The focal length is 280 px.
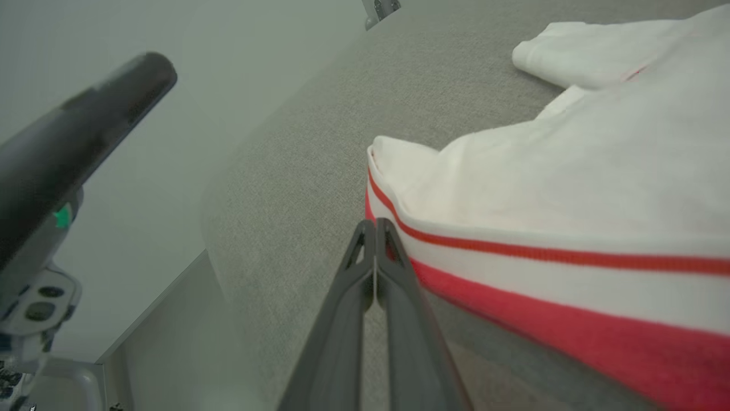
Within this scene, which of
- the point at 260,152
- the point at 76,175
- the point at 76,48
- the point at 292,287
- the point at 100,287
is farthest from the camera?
the point at 100,287

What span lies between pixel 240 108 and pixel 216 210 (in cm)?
48.5

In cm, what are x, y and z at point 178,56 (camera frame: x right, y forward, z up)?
(-39.5, 58.5, 31.4)

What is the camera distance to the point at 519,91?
0.667 ft

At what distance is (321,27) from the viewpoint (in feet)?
2.48

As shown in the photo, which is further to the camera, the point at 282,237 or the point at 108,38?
the point at 108,38

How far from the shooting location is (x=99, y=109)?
0.09m

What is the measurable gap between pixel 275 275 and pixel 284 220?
0.05 m

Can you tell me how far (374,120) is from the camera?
265mm

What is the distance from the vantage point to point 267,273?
221 millimetres

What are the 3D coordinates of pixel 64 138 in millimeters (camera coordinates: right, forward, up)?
(-93, 83, 20)

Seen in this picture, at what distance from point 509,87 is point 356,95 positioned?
0.516 feet

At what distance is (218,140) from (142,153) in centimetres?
16.3

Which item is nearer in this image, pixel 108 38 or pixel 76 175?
pixel 76 175

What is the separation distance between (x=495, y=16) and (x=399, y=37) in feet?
0.39

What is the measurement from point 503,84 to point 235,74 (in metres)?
0.65

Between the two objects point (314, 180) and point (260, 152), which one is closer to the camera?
point (314, 180)

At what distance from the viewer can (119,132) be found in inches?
3.71

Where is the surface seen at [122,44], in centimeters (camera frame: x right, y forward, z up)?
(-47.2, 52.5, 31.2)

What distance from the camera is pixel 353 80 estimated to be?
0.34 meters

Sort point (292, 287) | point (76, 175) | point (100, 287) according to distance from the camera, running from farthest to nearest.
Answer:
point (100, 287) → point (292, 287) → point (76, 175)

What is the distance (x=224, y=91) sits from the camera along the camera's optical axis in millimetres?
667

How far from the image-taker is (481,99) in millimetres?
216
